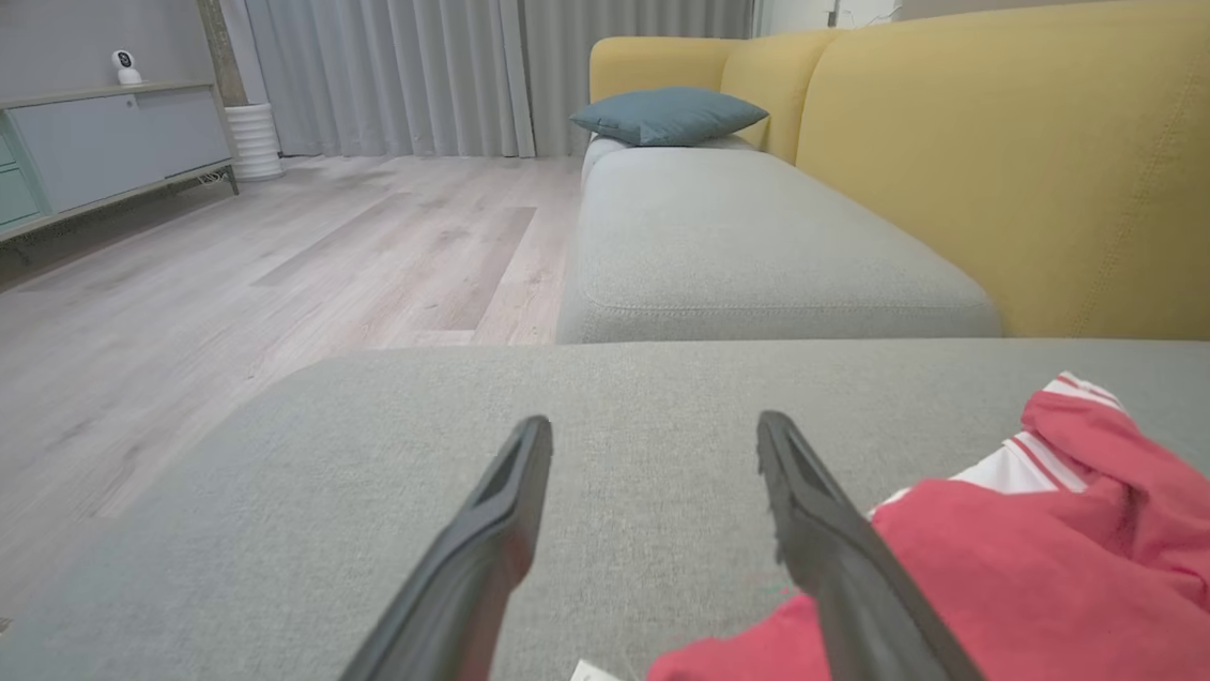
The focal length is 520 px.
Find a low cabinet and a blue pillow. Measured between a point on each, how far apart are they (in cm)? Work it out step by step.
Low cabinet: at (96, 149), depth ~ 174.1 cm
Blue pillow: at (668, 114), depth ~ 159.3 cm
Gap across the image ~ 202.9 cm
Depth gap = 174.1 - 159.3 = 14.8 cm
Distance = sqrt(gap across the image**2 + depth gap**2) = sqrt(202.9**2 + 14.8**2) = 203.4 cm
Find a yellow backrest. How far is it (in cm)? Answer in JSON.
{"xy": [1037, 159], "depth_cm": 65.2}
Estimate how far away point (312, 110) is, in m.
3.31
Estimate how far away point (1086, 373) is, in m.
0.40
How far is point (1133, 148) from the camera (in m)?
0.53
